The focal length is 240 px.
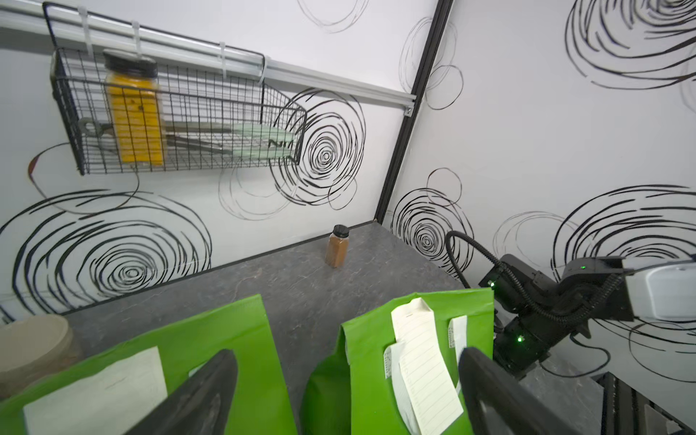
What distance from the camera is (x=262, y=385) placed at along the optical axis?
0.244 m

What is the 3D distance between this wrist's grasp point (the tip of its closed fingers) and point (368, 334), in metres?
0.172

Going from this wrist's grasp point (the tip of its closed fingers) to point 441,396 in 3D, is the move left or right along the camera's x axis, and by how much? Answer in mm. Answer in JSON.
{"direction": "right", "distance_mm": 112}

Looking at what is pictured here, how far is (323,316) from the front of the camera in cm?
53.2

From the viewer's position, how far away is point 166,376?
0.674 ft

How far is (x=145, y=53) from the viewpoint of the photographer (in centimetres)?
33.6

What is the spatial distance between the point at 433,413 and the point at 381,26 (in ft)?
2.416

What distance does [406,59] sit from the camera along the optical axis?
711 mm

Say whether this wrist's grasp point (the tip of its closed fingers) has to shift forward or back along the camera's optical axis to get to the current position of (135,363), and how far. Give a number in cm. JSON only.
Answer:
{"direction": "forward", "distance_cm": 9.8}

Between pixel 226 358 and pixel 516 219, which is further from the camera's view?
pixel 516 219

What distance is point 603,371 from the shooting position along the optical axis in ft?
1.892

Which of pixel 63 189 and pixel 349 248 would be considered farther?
pixel 349 248

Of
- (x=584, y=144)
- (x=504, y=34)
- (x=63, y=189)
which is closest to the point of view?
(x=63, y=189)

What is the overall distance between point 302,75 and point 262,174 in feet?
0.748

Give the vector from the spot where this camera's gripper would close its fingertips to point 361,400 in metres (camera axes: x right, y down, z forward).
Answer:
(0.015, 0.120, 0.150)

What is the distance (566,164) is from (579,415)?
49.1cm

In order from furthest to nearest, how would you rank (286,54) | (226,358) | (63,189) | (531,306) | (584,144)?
(584,144), (286,54), (63,189), (531,306), (226,358)

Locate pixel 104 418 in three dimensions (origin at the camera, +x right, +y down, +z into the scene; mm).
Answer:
(-170, 131, 170)

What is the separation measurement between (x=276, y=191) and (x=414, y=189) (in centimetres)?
48.9

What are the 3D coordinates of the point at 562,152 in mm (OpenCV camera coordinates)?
(506, -149, 567)

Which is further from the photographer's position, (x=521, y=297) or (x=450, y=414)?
(x=521, y=297)

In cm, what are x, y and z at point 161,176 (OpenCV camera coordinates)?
(-34.9, -7.6, 45.9)

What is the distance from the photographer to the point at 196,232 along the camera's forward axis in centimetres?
54.8

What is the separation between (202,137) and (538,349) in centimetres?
57.6

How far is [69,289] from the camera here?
17.20 inches

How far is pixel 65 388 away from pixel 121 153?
0.210 meters

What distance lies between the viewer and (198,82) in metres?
0.406
